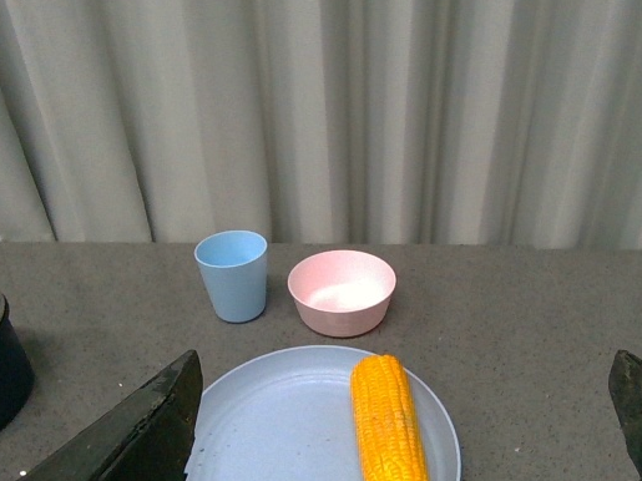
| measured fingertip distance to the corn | 286 millimeters. |
